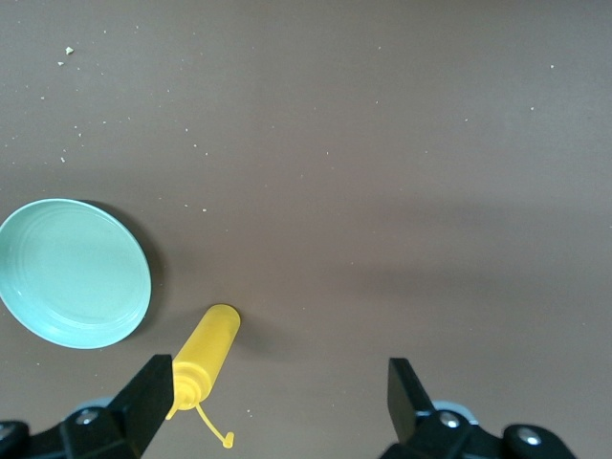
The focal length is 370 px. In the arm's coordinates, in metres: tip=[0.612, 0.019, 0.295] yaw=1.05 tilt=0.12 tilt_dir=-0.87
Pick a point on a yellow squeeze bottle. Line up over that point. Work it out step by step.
Yellow squeeze bottle: at (198, 362)
Going straight down, the gripper lands at: (306, 226)
Error right in the image ≈ -0.105 m
Error up in the image ≈ -0.112 m
Image right, in the arm's axes = (cos(yaw), sin(yaw)) = (cos(1.05), sin(1.05)) = (0.498, 0.867)
Image up, in the arm's axes = (-sin(yaw), cos(yaw)) = (-0.867, 0.498)
Move = error right × image right + error up × image up = -0.105 × (0.498, 0.867) + (-0.112) × (-0.867, 0.498) = (0.045, -0.147) m
New position = tip + move = (0.612, 0.019) + (0.045, -0.147) = (0.657, -0.128) m
Distance to move = √(0.045² + (-0.147)²) = 0.154 m
Lined up before the move (within 0.02 m)? 0.154 ≥ 0.02, so no
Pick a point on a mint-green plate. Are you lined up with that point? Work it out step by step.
Mint-green plate: at (75, 277)
Going straight down, the gripper lands at: (306, 226)
Error right in the image ≈ -0.303 m
Error up in the image ≈ -0.067 m
Image right, in the arm's axes = (cos(yaw), sin(yaw)) = (cos(1.05), sin(1.05)) = (0.498, 0.867)
Image up, in the arm's axes = (-sin(yaw), cos(yaw)) = (-0.867, 0.498)
Move = error right × image right + error up × image up = -0.303 × (0.498, 0.867) + (-0.067) × (-0.867, 0.498) = (-0.093, -0.296) m
New position = tip + move = (0.612, 0.019) + (-0.093, -0.296) = (0.519, -0.277) m
Distance to move = √((-0.093)² + (-0.296)²) = 0.310 m
Lined up (within 0.02 m)? 0.310 ≥ 0.02, so no
